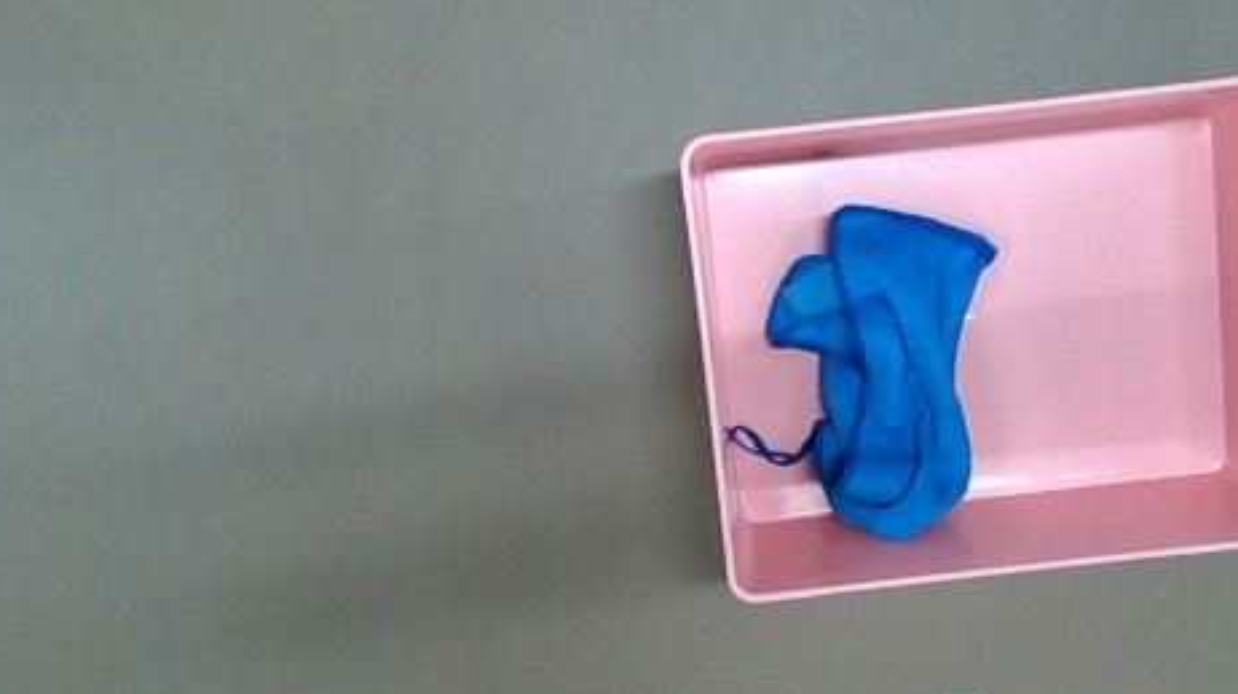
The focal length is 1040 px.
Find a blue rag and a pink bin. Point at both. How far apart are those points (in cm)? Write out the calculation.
Blue rag: pixel (874, 306), depth ≈ 58.8 cm
Pink bin: pixel (1150, 341), depth ≈ 61.9 cm
Gap in the image plane ≈ 17.2 cm
Depth gap = 61.9 − 58.8 = 3.1 cm
Total distance = √(gap in the image plane² + depth gap²) = √(17.2² + 3.1²) = 17.5 cm
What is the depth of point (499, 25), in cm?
59.7
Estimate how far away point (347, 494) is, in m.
0.636
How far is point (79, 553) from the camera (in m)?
0.641
